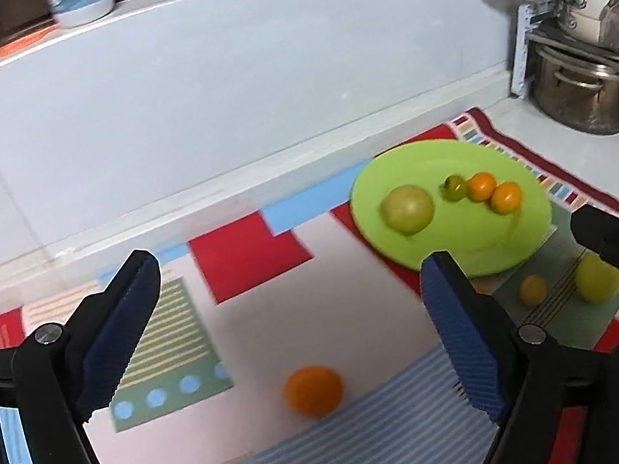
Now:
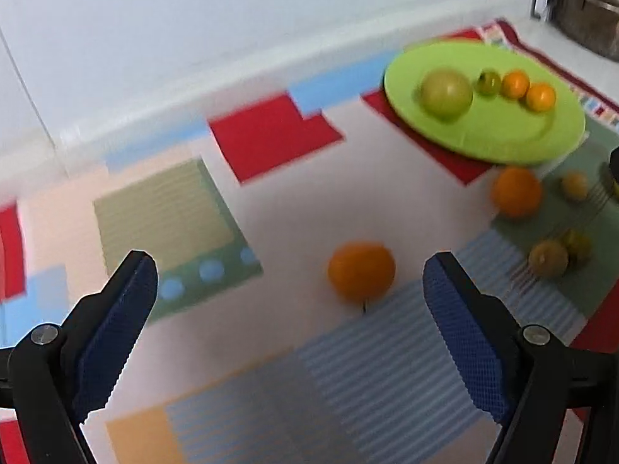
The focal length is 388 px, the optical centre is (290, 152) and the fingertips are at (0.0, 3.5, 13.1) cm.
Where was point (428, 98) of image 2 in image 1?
[389, 217]
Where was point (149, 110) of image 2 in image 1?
[135, 232]
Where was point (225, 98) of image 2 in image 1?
[203, 221]
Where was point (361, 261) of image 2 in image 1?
[321, 376]
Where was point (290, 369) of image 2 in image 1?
out of view
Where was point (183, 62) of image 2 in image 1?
[162, 190]
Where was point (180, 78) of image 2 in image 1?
[161, 205]
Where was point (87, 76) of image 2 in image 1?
[77, 203]
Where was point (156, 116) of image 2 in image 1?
[142, 238]
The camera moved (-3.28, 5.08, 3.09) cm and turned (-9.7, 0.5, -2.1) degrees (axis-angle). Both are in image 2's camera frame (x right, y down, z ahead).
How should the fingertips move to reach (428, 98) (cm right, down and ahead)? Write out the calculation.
Same point in image 1: (389, 217)
Lens distortion: too large to triangulate
Estimated depth ~ 32.9 cm
Right of the camera ~ 12.3 cm
Down from the camera ~ -4.8 cm
From the fingertips = (right, down, depth) - fingertips = (12.3, -4.8, 32.9) - (0.0, 3.5, 13.1) = (12.3, -8.3, 19.8) cm
Between the fingers? no
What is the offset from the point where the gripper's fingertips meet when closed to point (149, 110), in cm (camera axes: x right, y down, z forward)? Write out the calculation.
Same point in image 1: (135, 232)
Lens distortion: too large to triangulate
Estimated depth ~ 34.0 cm
Right of the camera ~ -12.9 cm
Down from the camera ~ -3.9 cm
From the fingertips = (right, down, depth) - fingertips = (-12.9, -3.9, 34.0) - (0.0, 3.5, 13.1) = (-12.9, -7.4, 20.9) cm
Between the fingers? no
